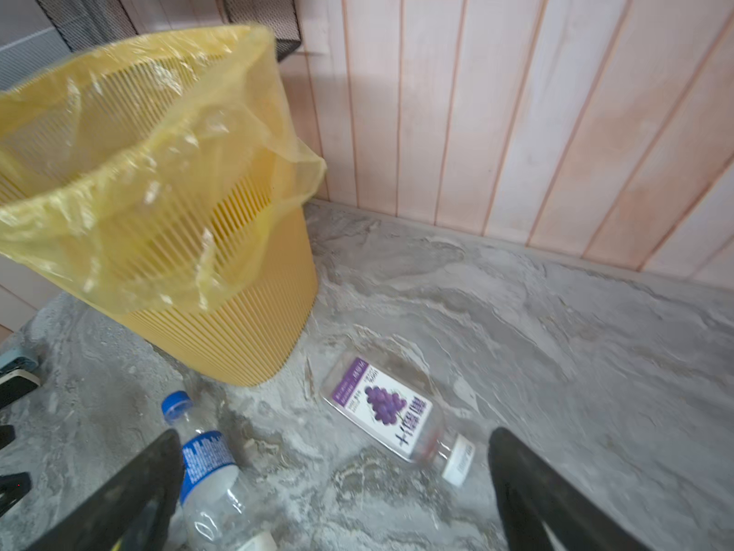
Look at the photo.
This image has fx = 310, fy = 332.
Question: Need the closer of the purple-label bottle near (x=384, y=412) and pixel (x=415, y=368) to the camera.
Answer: The purple-label bottle near (x=384, y=412)

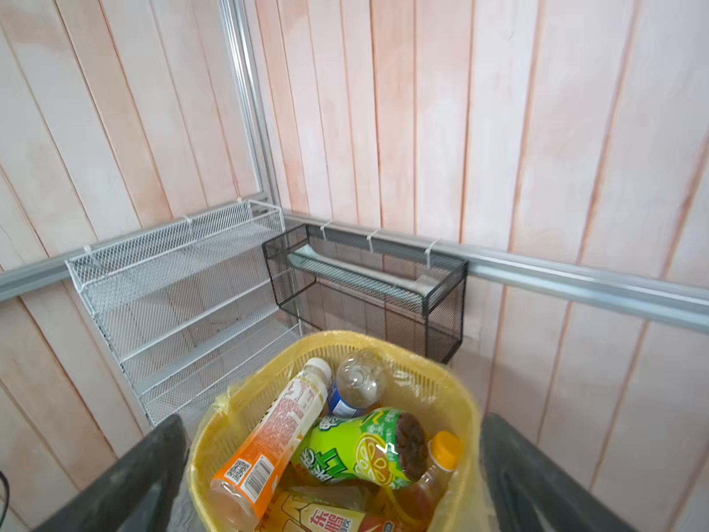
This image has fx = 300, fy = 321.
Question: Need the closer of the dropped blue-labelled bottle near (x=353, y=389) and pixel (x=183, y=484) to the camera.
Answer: The dropped blue-labelled bottle near (x=353, y=389)

